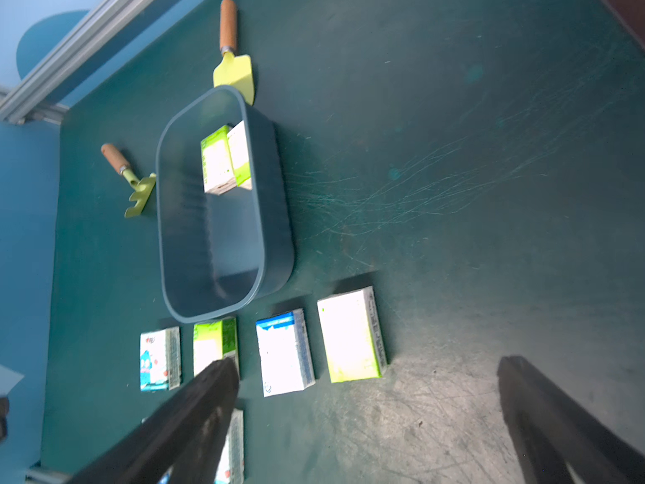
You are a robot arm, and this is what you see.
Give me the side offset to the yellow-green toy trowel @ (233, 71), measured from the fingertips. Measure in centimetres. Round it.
Should be 19 cm left.
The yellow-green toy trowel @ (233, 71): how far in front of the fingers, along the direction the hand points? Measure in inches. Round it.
About 15 in along the axis.
